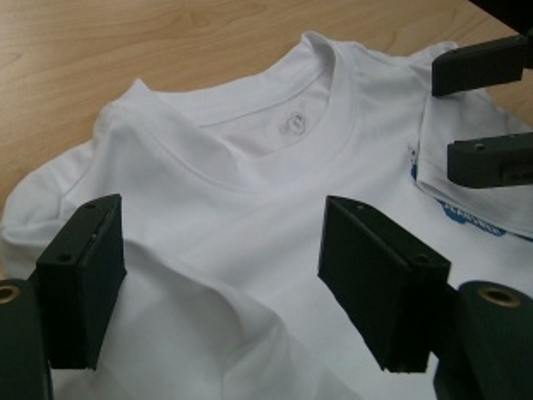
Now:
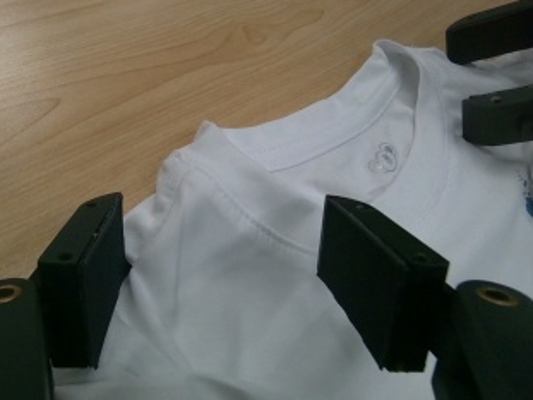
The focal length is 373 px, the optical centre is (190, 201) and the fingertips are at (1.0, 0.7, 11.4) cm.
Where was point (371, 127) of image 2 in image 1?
[288, 101]
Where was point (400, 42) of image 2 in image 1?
[326, 35]
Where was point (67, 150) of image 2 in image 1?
[22, 92]
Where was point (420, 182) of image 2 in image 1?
[322, 145]
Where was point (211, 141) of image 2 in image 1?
[144, 99]
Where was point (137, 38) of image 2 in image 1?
[95, 13]
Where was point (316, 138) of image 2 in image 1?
[237, 104]
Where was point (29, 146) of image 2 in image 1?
out of view
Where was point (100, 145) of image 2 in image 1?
[50, 91]
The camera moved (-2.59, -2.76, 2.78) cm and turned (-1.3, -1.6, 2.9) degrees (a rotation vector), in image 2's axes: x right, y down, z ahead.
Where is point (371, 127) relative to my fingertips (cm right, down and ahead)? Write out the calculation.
Match in image 1: (288, 101)
Lens distortion: small
Corrected for the turn = (288, 101) rotated by (1.3, 1.6, -2.9) degrees = (294, 86)
Disparity in x = 294 - 371 = -77 px
Pixels from centre = 294 - 190 = 104 px
Depth = (focal length × move right - pixels from centre × move ahead) / disparity = (373 × (-2.59) - 104 × 2.78) / (-77) = (-966.07 - 289.12) / (-77) = -1255.19 / (-77) = 16.3 cm
Right of the camera = (x - centre x) × depth / focal length = (371 - 190) × 16.3 / 373 = 7.9 cm
Down from the camera = (y - centre y) × depth / focal length = (127 - 201) × 16.3 / 373 = -3.2 cm
From the fingertips = (right, down, depth) - fingertips = (7.9, -3.2, 16.3) - (1.0, 0.7, 11.4) = (6.9, -3.9, 4.9) cm
Is that point where the fingertips would close? no
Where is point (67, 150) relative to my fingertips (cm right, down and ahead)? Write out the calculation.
Match in image 1: (22, 92)
Lens distortion: small
Corrected for the turn = (22, 92) rotated by (1.3, 1.6, -2.9) degrees = (28, 93)
Disparity in y = 93 - 150 = -57 px
Pixels from centre = 93 - 201 = -108 px
Depth = (focal length × move down - pixels from centre × move ahead) / disparity = (373 × (-2.76) - (-108) × 2.78) / (-57) = (-1029.48 - (-300.24)) / (-57) = -729.24 / (-57) = 12.8 cm
Right of the camera = (x - centre x) × depth / focal length = (67 - 190) × 12.8 / 373 = -4.2 cm
Down from the camera = (y - centre y) × depth / focal length = (150 - 201) × 12.8 / 373 = -1.8 cm
From the fingertips = (right, down, depth) - fingertips = (-4.2, -1.8, 12.8) - (1.0, 0.7, 11.4) = (-5.2, -2.5, 1.4) cm
Is that point where the fingertips would close? no
